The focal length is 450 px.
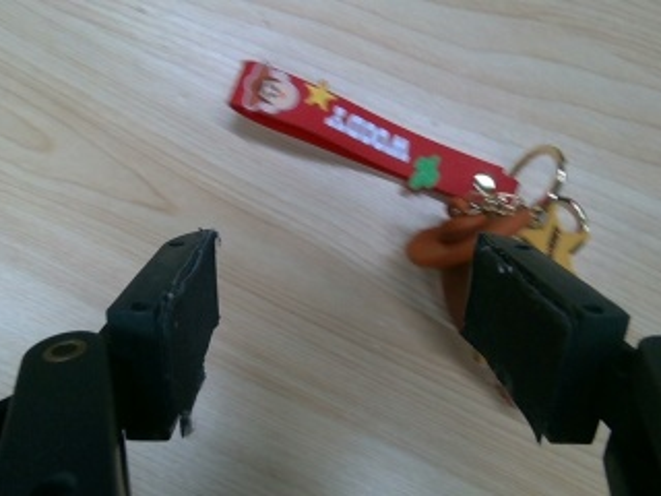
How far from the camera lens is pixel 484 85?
17.8cm

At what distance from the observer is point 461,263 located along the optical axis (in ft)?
0.524

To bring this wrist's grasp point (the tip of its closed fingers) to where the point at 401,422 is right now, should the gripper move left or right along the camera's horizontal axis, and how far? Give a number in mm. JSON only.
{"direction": "right", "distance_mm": 23}

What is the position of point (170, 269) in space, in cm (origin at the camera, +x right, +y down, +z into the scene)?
(-3.0, 0.4, 8.2)

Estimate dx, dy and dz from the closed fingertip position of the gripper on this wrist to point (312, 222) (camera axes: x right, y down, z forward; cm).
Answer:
(-0.9, -1.8, 5.1)

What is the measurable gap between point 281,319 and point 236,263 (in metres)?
0.026

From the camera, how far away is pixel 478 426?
163mm

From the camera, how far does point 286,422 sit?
6.08 inches

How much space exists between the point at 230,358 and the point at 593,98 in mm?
173

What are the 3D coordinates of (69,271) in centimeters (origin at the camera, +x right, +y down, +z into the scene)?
(-9.1, 0.8, 15.0)

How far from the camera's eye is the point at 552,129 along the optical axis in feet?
0.591

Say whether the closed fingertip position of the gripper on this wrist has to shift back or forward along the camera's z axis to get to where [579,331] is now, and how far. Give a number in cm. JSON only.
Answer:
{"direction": "back", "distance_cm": 4.1}

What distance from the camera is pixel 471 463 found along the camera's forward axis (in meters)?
0.162

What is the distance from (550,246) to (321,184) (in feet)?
0.285

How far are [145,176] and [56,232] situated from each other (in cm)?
3.6

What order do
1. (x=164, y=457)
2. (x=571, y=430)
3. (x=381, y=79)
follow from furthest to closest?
(x=381, y=79), (x=164, y=457), (x=571, y=430)

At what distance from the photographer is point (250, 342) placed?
0.511 ft

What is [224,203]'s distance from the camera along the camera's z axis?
0.160 metres

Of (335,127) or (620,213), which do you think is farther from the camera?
(620,213)

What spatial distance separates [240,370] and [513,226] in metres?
0.107

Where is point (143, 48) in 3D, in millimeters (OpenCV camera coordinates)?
(-69, -74, 162)

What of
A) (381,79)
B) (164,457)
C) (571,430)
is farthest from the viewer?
(381,79)

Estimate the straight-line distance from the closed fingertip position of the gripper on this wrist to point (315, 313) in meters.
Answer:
0.050

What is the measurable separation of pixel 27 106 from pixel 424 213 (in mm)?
149

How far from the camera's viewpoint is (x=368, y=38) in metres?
0.174

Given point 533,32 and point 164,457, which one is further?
point 533,32
